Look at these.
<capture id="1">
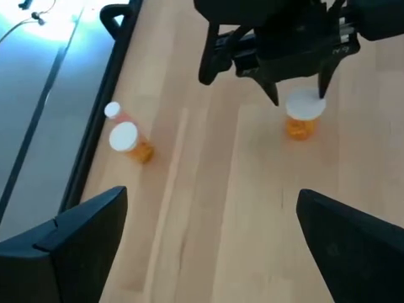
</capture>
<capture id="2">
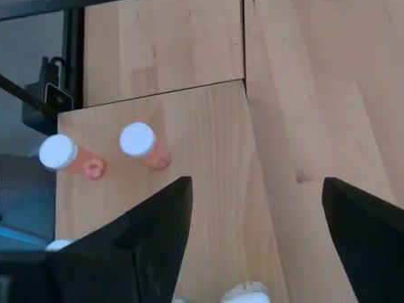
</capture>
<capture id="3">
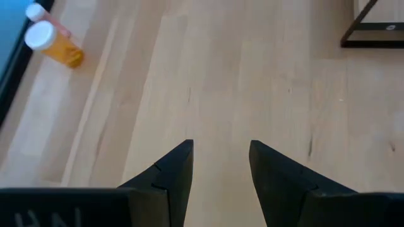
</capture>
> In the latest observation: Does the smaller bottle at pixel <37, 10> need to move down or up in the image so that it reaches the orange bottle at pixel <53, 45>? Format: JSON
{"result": "down"}
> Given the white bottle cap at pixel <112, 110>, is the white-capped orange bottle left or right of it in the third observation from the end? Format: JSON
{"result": "right"}
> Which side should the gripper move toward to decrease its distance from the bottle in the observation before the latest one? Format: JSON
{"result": "left"}
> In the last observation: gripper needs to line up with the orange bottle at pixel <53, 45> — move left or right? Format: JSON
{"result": "left"}
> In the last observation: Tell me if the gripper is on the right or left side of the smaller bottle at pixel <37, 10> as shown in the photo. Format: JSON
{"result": "right"}
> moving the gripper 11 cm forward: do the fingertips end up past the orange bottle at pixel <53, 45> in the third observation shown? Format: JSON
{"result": false}
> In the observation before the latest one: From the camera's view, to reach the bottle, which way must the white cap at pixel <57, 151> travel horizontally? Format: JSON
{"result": "right"}
